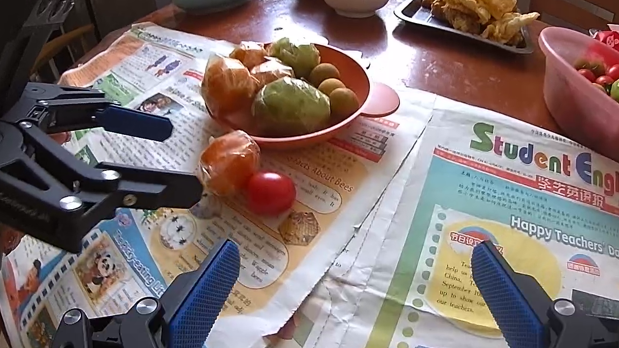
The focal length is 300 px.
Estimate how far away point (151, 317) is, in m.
0.06
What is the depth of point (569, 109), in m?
0.23
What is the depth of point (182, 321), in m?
0.07
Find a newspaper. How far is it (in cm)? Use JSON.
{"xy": [130, 258], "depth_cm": 14.8}
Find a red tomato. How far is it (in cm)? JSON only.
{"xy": [269, 193], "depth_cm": 16.6}
